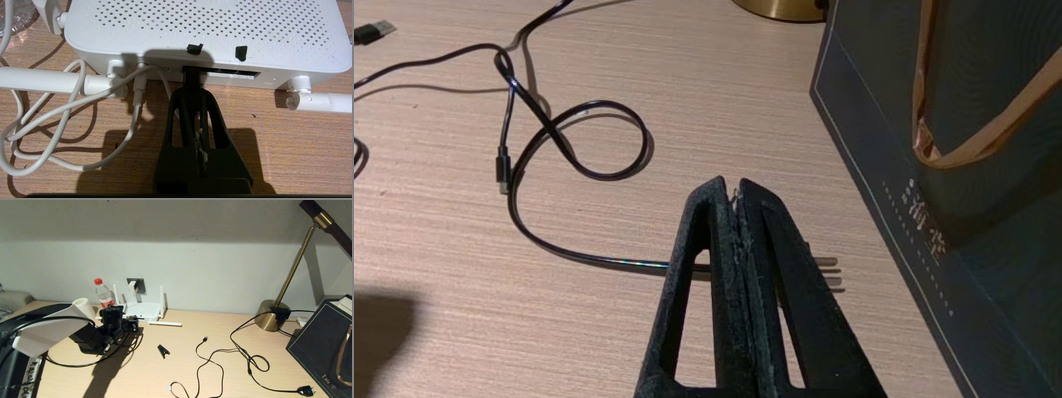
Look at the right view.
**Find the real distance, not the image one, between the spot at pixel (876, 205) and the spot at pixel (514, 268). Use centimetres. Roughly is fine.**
About 22 centimetres apart.

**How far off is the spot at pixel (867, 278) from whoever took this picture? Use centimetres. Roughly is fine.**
Its depth is about 36 centimetres.

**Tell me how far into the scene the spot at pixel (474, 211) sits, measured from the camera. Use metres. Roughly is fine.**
It's 0.37 metres away.

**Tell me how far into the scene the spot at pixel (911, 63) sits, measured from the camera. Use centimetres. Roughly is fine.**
Depth: 32 centimetres.

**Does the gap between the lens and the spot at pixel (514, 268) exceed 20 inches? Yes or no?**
no

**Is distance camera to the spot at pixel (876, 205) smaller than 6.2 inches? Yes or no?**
no

